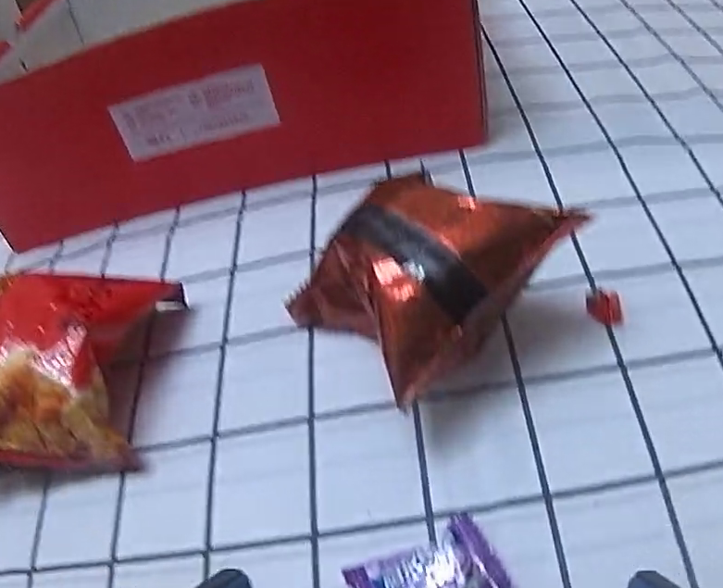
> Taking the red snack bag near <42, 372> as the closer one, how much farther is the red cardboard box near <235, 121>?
around 102 millimeters
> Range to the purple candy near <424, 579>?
around 188 millimeters
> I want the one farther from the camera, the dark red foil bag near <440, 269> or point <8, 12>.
point <8, 12>
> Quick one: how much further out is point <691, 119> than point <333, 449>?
around 106 millimeters
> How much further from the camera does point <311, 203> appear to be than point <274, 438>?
around 98 millimeters
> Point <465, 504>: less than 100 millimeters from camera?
no
